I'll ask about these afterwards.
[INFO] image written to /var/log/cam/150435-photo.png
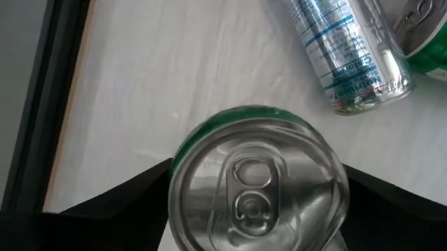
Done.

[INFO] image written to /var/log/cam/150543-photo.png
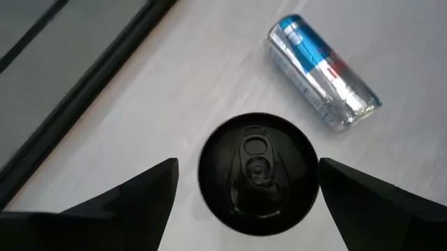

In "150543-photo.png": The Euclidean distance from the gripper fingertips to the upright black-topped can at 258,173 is 1.0 cm.
